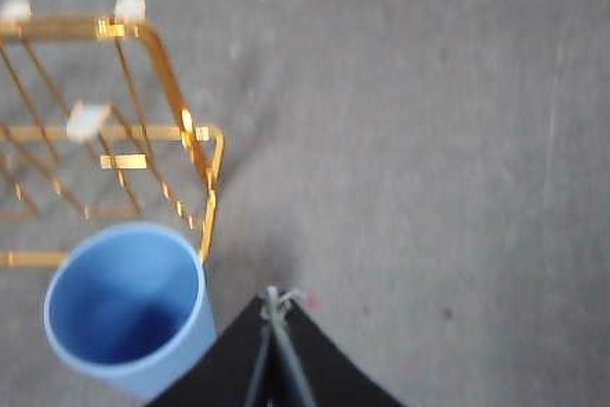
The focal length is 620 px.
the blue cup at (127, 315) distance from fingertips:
11 inches.
